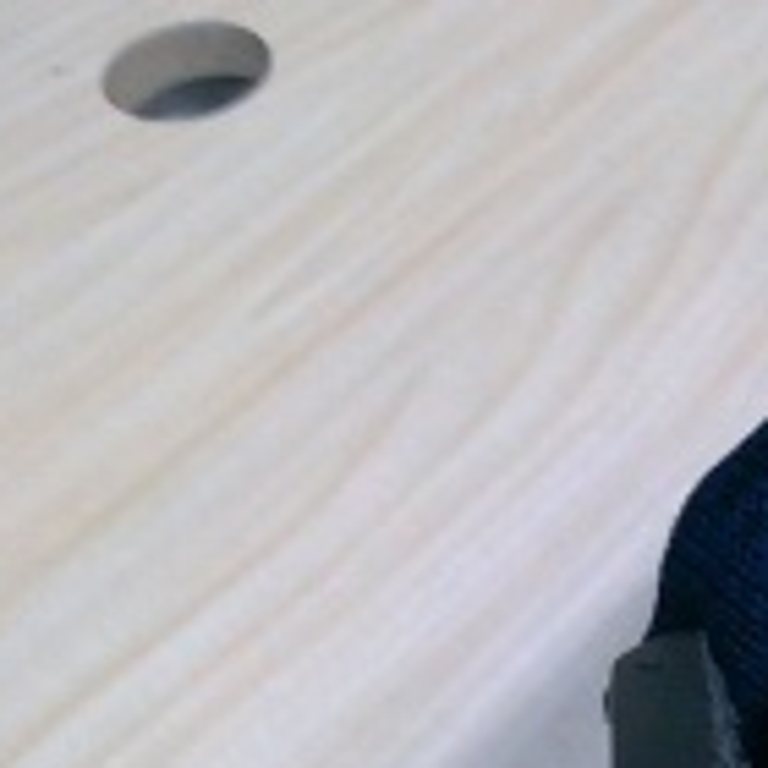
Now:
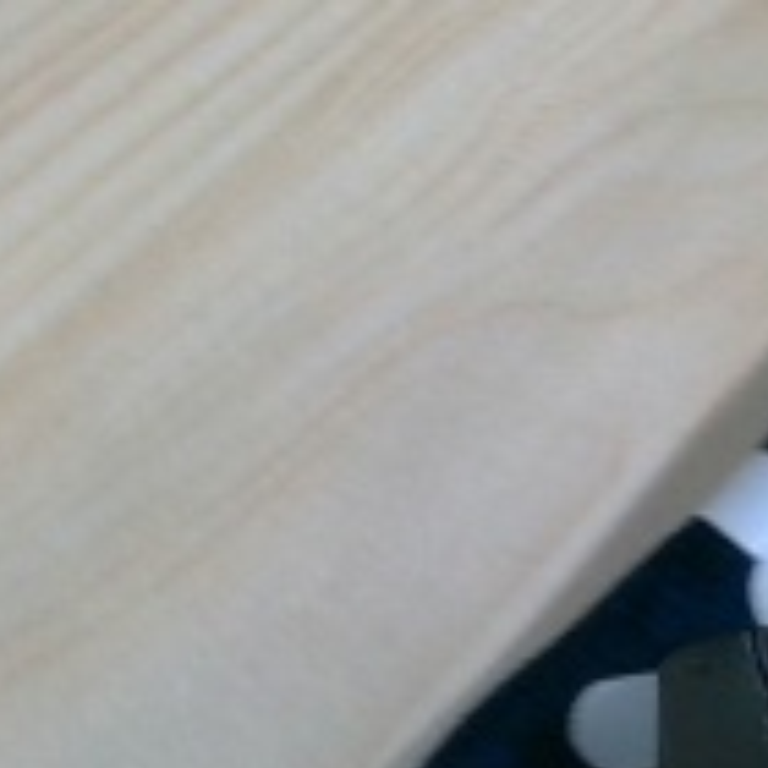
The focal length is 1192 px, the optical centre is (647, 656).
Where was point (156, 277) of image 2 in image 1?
[560, 736]
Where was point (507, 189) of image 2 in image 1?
hidden
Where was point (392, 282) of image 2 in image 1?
hidden
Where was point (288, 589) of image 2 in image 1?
out of view
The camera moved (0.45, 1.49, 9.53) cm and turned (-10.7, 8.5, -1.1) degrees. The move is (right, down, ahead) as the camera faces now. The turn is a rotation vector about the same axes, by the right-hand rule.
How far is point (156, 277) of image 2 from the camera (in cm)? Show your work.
In image 1: (560, 736)
Lens distortion: small
Corrected for the turn = (560, 736) rotated by (10.7, -8.5, 1.1) degrees = (378, 508)
Disparity in y = 508 - 277 = 231 px
Pixels from centre = 508 - 656 = -148 px
Depth = (focal length × move down - pixels from centre × move ahead) / disparity = (1192 × 1.49 - (-148) × 9.53) / 231 = (1776.08 - (-1410.44)) / 231 = 3186.52 / 231 = 13.8 cm
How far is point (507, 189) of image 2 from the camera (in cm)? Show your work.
In image 1: hidden, so can't triangulate
Depth by eye ≈ 14.7 cm
